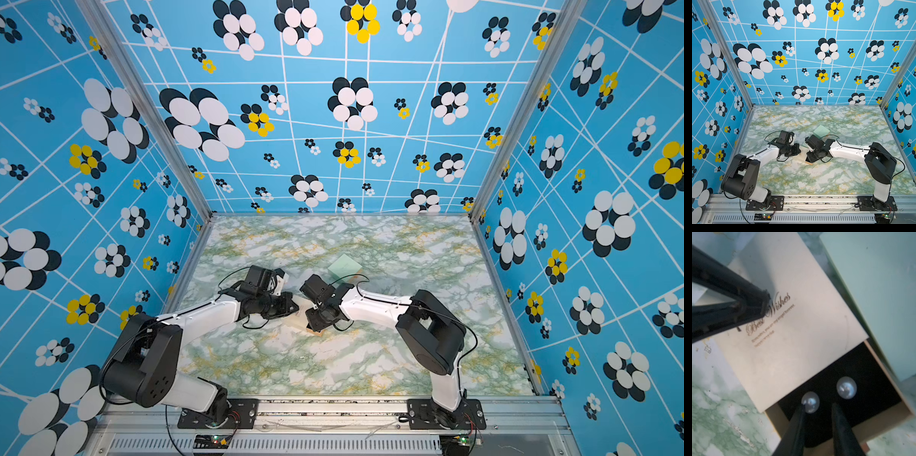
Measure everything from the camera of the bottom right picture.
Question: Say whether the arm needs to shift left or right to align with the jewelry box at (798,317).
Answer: Should be left.

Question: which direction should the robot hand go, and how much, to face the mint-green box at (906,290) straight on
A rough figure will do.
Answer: Slide 5 centimeters to the right and 8 centimeters up.

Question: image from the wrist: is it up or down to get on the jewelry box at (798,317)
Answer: Should be up.

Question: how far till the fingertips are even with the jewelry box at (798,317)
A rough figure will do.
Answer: Looks like 2 centimeters.

